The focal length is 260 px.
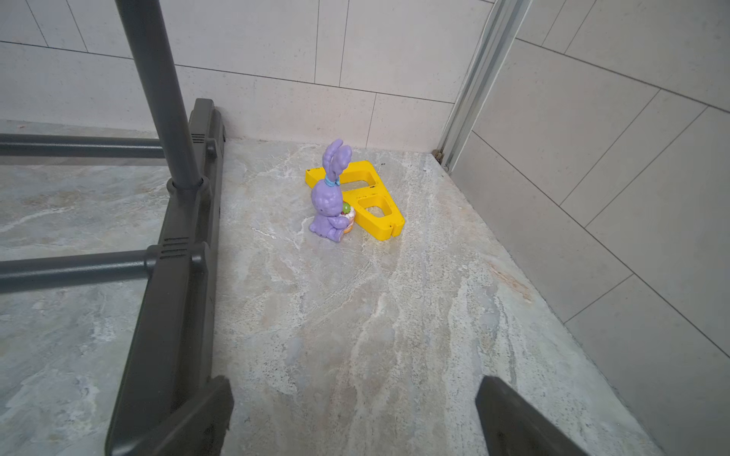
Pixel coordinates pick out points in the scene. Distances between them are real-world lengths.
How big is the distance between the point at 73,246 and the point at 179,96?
15.1 centimetres

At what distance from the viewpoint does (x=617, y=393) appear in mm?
234

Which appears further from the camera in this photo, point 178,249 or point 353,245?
point 353,245

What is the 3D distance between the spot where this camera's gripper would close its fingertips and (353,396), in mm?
92

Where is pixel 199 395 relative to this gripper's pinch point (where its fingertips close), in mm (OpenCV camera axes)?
(-50, -5, -14)

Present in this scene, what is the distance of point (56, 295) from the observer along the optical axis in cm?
18.2

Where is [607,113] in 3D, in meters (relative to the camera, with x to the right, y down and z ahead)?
(0.249, -0.117, 0.251)

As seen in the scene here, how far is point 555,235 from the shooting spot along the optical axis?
0.30 m

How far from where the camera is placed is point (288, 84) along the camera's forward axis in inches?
14.86

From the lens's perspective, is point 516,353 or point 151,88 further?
point 516,353

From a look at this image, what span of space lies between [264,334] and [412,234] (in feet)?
0.62

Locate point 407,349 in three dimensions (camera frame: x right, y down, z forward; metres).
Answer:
(0.043, 0.081, 0.204)

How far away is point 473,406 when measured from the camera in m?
0.18

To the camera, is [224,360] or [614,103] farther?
[614,103]

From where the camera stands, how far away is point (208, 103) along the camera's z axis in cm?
34.1

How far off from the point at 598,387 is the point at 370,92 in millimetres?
432

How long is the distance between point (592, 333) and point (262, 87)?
490 millimetres

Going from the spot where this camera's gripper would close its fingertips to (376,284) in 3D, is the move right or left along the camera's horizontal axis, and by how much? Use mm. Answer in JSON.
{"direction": "right", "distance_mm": 21}

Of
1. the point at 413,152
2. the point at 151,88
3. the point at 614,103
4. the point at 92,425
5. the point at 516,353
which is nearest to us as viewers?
the point at 92,425

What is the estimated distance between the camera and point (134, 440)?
0.362 feet

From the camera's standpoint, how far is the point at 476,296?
0.26 meters

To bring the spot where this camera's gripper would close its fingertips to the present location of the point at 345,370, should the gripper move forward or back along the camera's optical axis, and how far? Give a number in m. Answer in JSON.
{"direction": "forward", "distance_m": 0.089}

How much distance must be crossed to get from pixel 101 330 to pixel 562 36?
0.51 meters

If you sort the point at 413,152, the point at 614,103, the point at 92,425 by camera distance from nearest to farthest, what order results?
the point at 92,425 → the point at 614,103 → the point at 413,152

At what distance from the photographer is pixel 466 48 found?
1.282ft

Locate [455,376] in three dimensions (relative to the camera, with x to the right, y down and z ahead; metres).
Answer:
(0.078, 0.096, 0.195)

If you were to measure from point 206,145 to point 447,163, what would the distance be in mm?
383
